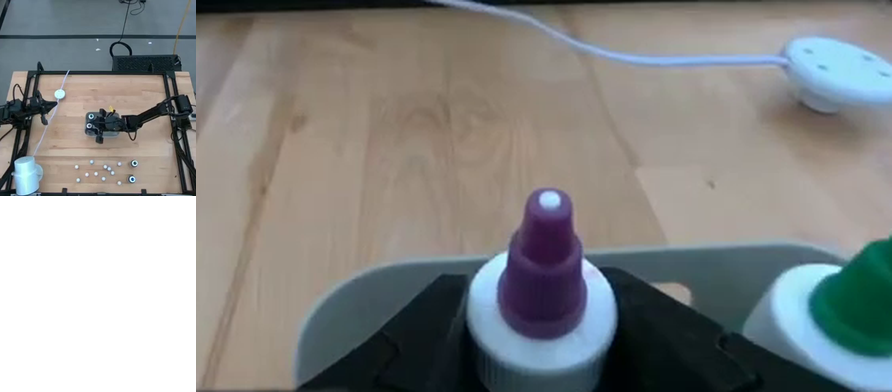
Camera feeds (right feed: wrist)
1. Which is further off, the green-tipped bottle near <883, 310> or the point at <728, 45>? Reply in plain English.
For the green-tipped bottle near <883, 310> versus the point at <728, 45>, the deeper object is the point at <728, 45>.
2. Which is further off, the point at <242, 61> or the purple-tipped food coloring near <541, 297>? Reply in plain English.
For the point at <242, 61> versus the purple-tipped food coloring near <541, 297>, the deeper object is the point at <242, 61>.
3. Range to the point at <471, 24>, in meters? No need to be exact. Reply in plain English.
The depth of the point at <471, 24> is 0.39 m.
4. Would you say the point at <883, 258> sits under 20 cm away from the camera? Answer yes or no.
yes
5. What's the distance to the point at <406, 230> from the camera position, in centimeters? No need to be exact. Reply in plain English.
In this image, the depth of the point at <406, 230> is roughly 23 cm.
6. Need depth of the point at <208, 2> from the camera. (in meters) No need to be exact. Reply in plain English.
The estimated depth of the point at <208, 2> from the camera is 0.36 m.
